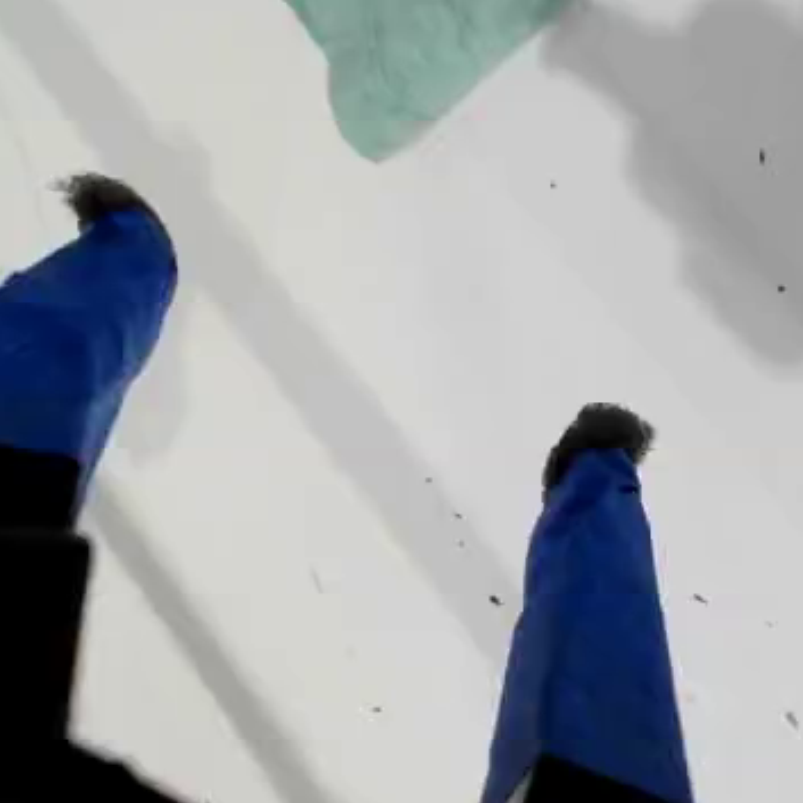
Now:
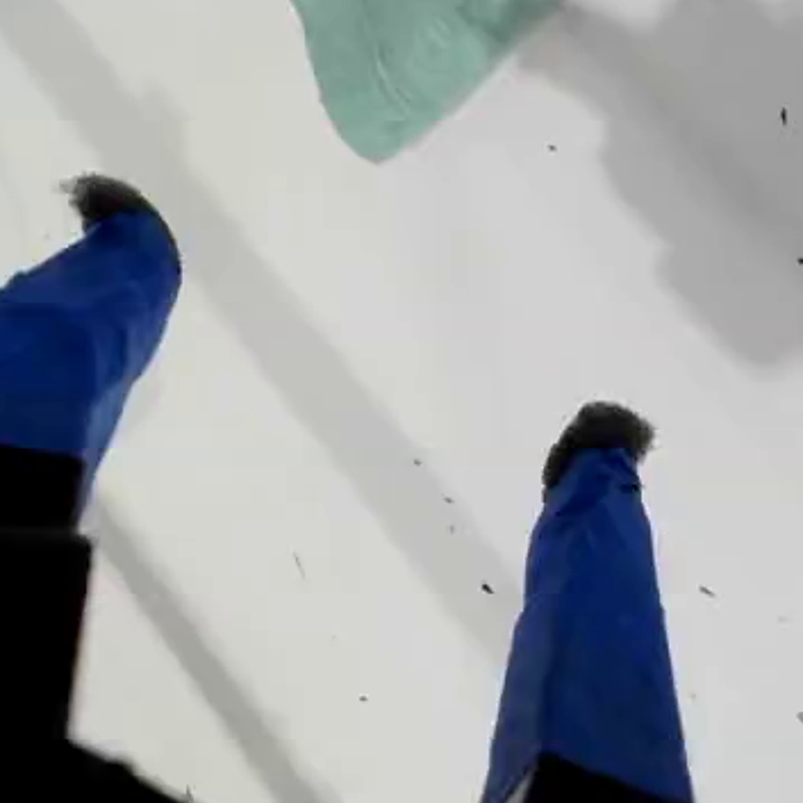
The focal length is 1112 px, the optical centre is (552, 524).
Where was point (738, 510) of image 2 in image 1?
[728, 518]
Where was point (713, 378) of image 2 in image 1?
[704, 394]
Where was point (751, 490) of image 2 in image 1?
[741, 499]
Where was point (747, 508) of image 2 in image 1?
[737, 516]
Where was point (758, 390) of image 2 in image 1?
[746, 404]
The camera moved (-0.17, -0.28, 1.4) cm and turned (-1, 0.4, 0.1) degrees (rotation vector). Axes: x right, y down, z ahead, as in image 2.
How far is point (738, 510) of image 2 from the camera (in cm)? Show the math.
Match in image 1: (728, 518)
Lens distortion: small
Corrected for the turn = (728, 518) rotated by (1, -0.4, -0.1) degrees = (720, 498)
Parallax in x = 720 - 738 = -18 px
Pixels from centre = 720 - 552 = 168 px
Depth = (focal length * move right - pixels from centre * move ahead) / parallax = (1112 * (-0.17) - 168 * 1.4) / (-18) = (-189.04 - 235.2) / (-18) = -424.24 / (-18) = 23.6 cm
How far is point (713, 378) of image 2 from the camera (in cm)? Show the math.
Match in image 1: (704, 394)
Lens distortion: small
Corrected for the turn = (704, 394) rotated by (1, -0.4, -0.1) degrees = (696, 374)
Parallax in x = 696 - 713 = -17 px
Pixels from centre = 696 - 552 = 144 px
Depth = (focal length * move right - pixels from centre * move ahead) / parallax = (1112 * (-0.17) - 144 * 1.4) / (-17) = (-189.04 - 201.6) / (-17) = -390.64 / (-17) = 23.0 cm
